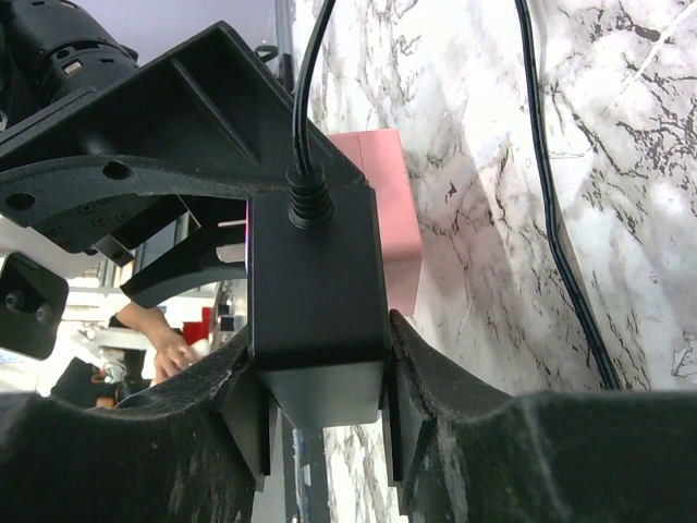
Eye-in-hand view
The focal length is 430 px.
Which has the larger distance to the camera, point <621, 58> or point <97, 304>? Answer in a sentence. It's point <97, 304>.
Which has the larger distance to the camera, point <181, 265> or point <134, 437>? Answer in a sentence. It's point <181, 265>.
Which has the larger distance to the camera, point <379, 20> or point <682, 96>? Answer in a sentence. It's point <379, 20>.
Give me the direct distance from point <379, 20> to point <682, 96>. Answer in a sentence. It comes to 0.224 meters.
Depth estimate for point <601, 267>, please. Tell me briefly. Roughly 0.122 meters from the viewpoint.
